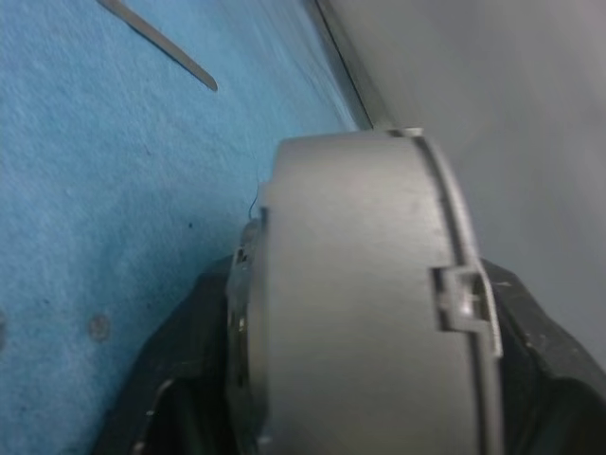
- What's the depth to the thin grey strip located at 162,43 (m)? Leave out the unit.
= 0.172
- What's the extra depth of the spot at 35,57 beyond the spot at 384,247 (m)? Leave out the unit.
= 0.039
- Depth of the spot at 403,201 from the viewer (m)? Leave out the unit.
= 0.067
- Need the farther of the spot at 3,118 and the spot at 258,302 from the camera.
= spot at 3,118
